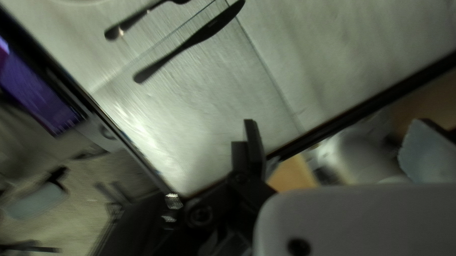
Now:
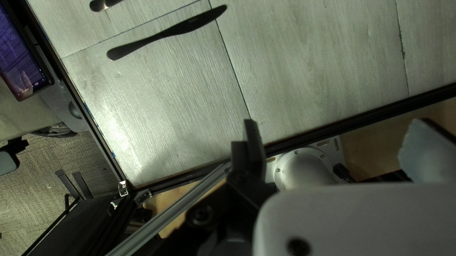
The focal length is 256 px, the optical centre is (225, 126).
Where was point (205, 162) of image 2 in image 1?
hidden
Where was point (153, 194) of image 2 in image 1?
hidden
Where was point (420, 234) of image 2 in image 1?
on the gripper
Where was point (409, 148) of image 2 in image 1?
on the gripper
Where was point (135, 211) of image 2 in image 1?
hidden
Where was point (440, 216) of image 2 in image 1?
on the gripper
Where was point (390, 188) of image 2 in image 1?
on the gripper
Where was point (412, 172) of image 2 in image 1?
on the gripper
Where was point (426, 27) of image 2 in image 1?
out of view
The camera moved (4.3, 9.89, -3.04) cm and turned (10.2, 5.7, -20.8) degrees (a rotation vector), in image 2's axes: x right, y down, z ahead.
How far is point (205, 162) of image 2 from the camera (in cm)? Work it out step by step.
Same point in image 1: hidden, so can't triangulate
Depth ≈ 56.1 cm
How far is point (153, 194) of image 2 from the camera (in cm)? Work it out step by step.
Same point in image 1: hidden, so can't triangulate
Depth ≈ 56.8 cm
